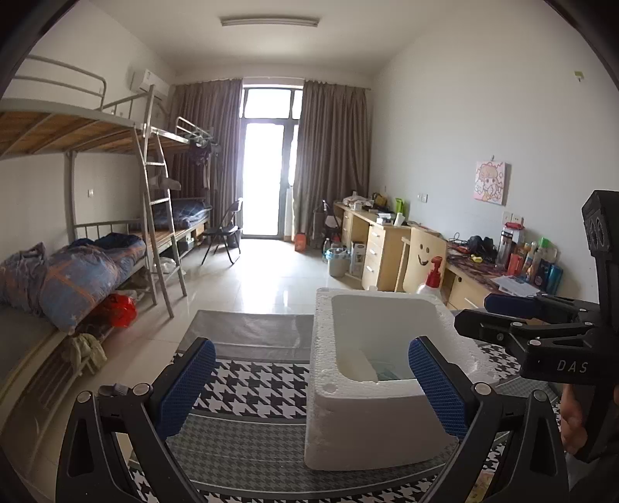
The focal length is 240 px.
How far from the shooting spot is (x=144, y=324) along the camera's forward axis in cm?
146.1

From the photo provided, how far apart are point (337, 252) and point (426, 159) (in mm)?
1424

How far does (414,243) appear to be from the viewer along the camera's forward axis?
4.359ft

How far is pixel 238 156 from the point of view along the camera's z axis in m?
3.299

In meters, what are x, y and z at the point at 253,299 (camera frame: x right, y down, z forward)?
(-0.514, 0.269, 2.080)

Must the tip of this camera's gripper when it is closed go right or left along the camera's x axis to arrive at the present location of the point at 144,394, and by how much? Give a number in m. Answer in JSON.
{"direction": "left", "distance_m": 0.057}

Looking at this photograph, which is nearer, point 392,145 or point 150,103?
point 150,103

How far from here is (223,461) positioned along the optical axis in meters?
0.202

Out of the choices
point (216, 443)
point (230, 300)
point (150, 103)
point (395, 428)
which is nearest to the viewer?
point (395, 428)

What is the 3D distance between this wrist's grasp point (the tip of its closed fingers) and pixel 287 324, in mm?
384

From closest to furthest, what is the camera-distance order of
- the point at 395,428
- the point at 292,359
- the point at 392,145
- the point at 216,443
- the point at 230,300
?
the point at 395,428
the point at 216,443
the point at 292,359
the point at 230,300
the point at 392,145

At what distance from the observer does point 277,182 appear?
3.650 meters

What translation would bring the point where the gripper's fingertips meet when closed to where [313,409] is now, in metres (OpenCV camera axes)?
(0.002, 0.074, 0.032)

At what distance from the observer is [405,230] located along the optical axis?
179.6cm

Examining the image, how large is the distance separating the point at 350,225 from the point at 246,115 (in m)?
2.517

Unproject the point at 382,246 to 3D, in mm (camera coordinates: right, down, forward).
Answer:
(581, -185, 1868)

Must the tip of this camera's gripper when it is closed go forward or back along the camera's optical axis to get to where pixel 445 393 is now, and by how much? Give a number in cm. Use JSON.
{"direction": "back", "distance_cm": 5.9}

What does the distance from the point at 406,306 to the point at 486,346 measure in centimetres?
34.3

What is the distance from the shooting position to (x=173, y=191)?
323.9 cm

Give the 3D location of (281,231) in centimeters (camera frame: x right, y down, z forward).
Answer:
(-49.4, -63.1, 392.3)

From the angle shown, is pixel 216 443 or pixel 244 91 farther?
pixel 244 91

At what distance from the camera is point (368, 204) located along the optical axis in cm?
285.9

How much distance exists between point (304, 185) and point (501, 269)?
3069 mm

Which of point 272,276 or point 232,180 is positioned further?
point 232,180

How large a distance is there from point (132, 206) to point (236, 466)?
339.8 centimetres

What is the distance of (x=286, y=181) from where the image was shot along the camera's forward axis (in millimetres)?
3656

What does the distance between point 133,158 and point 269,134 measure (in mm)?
2133
